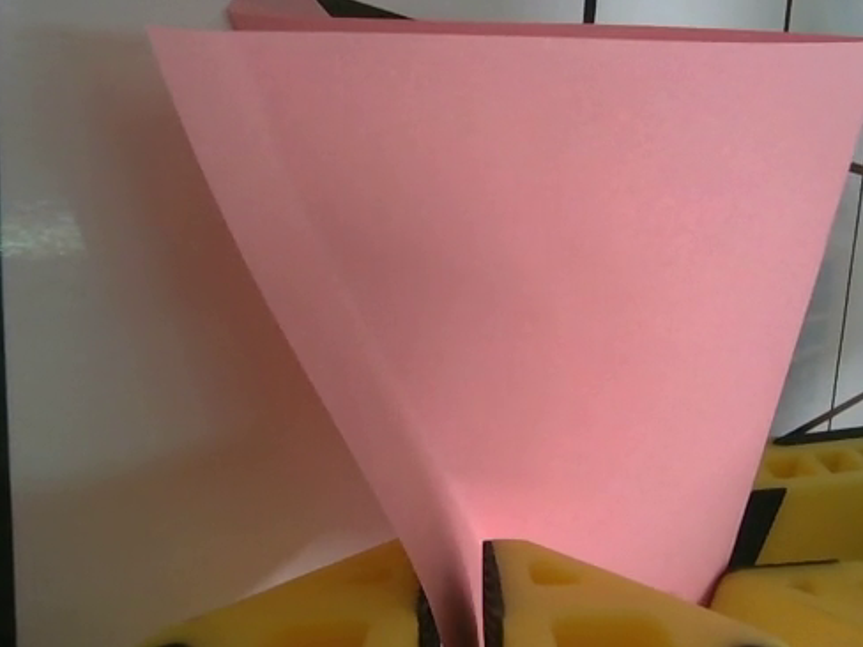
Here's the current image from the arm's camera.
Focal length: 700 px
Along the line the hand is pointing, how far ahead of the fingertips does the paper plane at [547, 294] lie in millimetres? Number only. 24
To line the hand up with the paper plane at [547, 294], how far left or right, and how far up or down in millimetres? right 12, up 30
